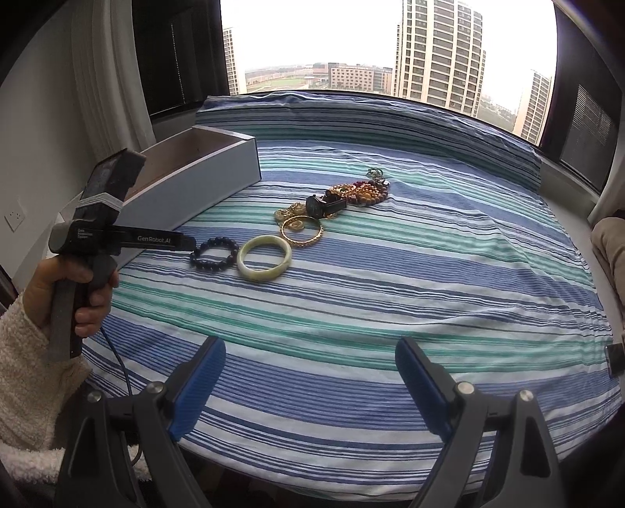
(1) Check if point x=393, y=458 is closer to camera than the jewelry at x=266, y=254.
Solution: yep
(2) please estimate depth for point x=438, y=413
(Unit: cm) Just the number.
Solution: 6.5
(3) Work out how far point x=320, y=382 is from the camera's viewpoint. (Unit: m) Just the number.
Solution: 0.226
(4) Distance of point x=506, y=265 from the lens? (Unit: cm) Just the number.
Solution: 31.3
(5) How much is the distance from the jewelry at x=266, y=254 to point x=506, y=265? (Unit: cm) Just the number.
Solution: 40.7
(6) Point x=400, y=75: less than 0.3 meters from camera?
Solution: nope
